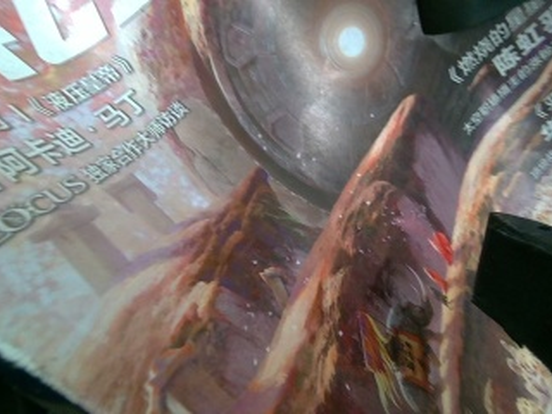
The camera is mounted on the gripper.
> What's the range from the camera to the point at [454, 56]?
15 cm.
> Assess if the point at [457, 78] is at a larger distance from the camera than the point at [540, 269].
Yes.
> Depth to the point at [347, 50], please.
14 cm.
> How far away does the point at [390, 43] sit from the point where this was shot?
15 cm.
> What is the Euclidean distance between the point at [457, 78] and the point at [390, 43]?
3 cm.
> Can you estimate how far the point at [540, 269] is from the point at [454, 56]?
10 cm.
